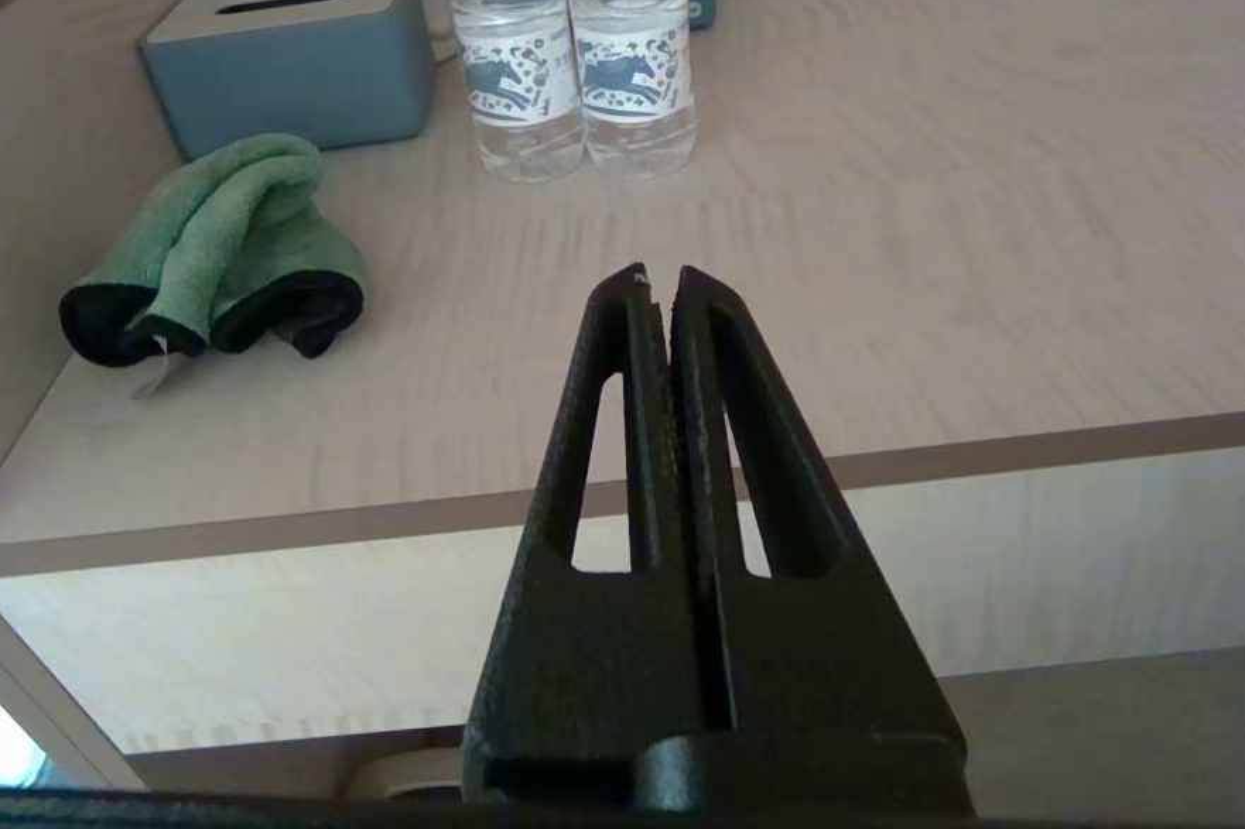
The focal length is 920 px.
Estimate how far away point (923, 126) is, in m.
0.546
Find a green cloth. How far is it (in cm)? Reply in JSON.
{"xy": [228, 269], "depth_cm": 42.2}
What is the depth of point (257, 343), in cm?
45.8
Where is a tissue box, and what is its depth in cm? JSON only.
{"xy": [290, 54], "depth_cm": 56.0}
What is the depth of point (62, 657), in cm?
39.9
